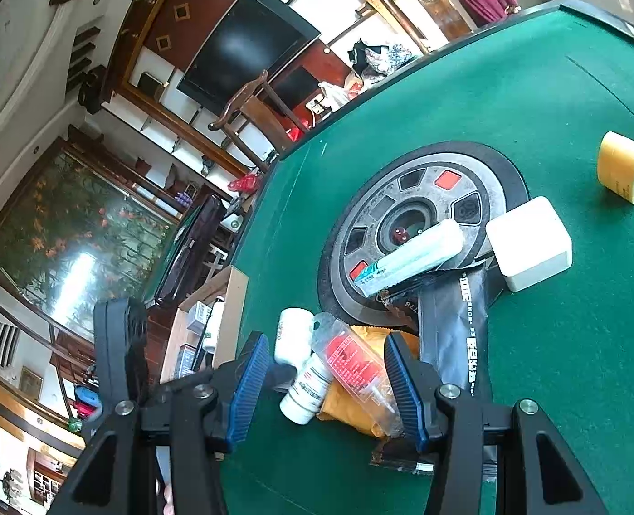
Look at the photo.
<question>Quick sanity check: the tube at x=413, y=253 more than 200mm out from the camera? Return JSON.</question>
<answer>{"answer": false}</answer>
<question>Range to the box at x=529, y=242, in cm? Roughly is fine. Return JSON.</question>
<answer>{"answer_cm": 13}</answer>
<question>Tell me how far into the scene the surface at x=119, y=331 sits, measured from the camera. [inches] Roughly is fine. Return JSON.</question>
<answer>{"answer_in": 6}</answer>
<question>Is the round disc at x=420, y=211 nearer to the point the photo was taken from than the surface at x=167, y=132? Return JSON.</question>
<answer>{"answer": true}</answer>
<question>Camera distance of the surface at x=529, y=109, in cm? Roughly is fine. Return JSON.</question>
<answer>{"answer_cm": 19}</answer>
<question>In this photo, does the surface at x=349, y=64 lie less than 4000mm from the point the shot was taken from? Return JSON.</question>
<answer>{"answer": true}</answer>
